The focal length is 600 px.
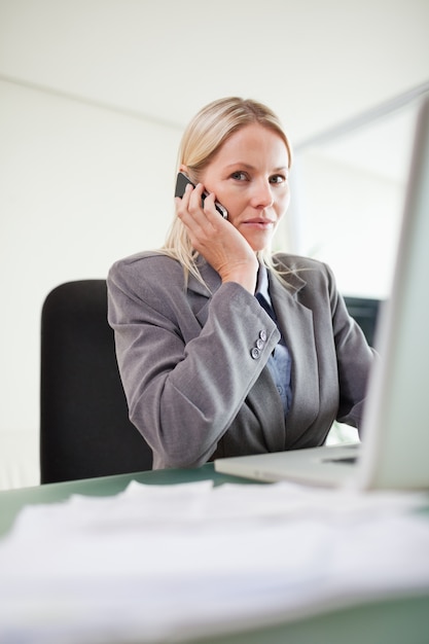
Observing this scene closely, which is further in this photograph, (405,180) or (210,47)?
(210,47)

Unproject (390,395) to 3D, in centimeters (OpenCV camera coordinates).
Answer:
(12, 5, 41)

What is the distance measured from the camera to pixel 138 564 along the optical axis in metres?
0.28

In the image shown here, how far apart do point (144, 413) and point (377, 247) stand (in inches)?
221

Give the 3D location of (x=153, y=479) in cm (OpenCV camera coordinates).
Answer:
(-7, 19, 74)

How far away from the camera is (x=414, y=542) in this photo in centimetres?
30

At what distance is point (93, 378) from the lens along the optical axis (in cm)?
121

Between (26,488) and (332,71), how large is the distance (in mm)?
3842

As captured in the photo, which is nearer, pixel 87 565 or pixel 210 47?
pixel 87 565

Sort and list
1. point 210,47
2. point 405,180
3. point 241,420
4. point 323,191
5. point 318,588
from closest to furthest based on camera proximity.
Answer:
point 318,588, point 405,180, point 241,420, point 210,47, point 323,191

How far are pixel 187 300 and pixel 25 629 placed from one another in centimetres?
88

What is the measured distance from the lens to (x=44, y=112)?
427 centimetres

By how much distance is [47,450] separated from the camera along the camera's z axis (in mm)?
1134

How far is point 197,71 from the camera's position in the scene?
3988 mm

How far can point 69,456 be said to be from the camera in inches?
45.3

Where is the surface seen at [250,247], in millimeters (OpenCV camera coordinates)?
(69, -144, 1162)

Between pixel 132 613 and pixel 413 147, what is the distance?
1.06 ft

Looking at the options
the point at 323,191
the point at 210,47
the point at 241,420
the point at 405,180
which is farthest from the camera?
the point at 323,191

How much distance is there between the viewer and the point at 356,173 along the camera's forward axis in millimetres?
5992

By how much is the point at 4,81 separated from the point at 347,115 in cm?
255

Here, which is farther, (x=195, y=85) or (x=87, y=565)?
(x=195, y=85)

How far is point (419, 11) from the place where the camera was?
3.29 meters

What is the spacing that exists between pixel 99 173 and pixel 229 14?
1.63 m
